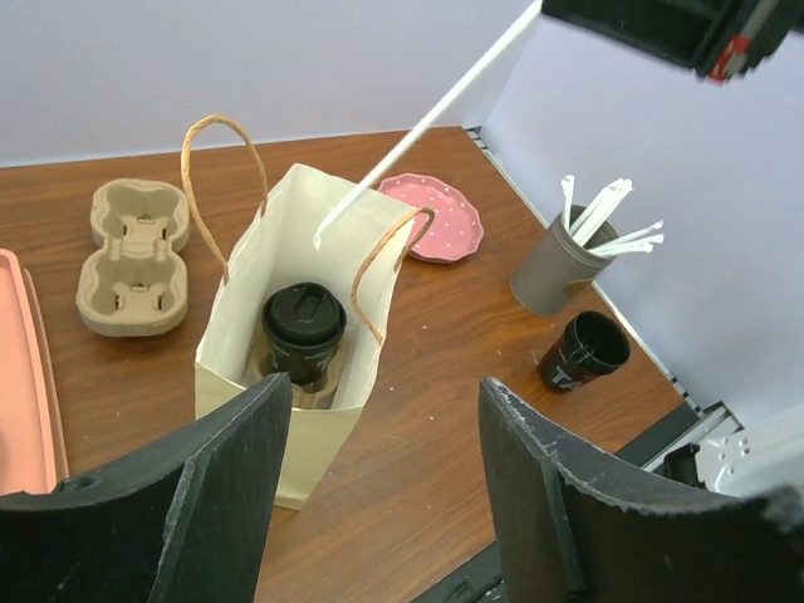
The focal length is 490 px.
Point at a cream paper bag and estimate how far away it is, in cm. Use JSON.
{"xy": [367, 233], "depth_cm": 47.7}
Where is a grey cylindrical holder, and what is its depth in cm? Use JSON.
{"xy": [559, 269], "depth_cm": 73.5}
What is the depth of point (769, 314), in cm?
73.8
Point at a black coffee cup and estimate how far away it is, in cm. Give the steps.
Location: (593, 348)
Opposite edges: (544, 381), (619, 325)
Size in the image = sqrt((619 - 544)^2 + (381 - 325)^2) = 94 px
Physical size ≈ 13.1 cm
Depth = focal length * physical size / size in the image = 490 * 13.1 / 94 = 68.3 cm
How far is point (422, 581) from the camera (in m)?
0.523
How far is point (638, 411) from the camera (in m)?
0.767
